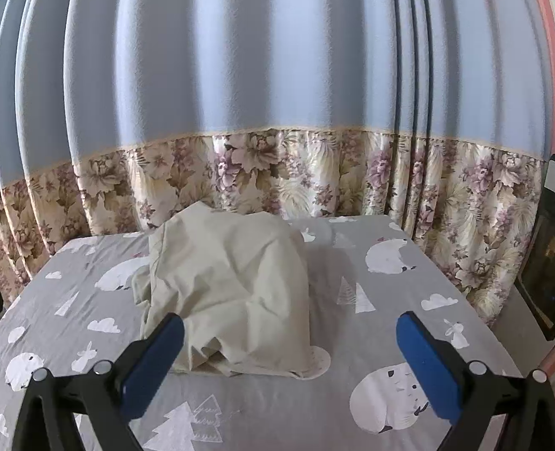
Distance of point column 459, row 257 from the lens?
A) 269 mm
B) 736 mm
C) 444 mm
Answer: B
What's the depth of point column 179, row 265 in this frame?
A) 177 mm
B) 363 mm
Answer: B
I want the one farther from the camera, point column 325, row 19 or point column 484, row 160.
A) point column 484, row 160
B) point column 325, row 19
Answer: A
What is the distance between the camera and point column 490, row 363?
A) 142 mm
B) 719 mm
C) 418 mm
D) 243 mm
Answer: D
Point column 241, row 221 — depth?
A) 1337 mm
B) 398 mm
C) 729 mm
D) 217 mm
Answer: B
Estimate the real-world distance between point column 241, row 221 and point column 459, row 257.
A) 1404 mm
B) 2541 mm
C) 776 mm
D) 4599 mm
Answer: C
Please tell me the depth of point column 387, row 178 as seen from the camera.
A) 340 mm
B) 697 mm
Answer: B
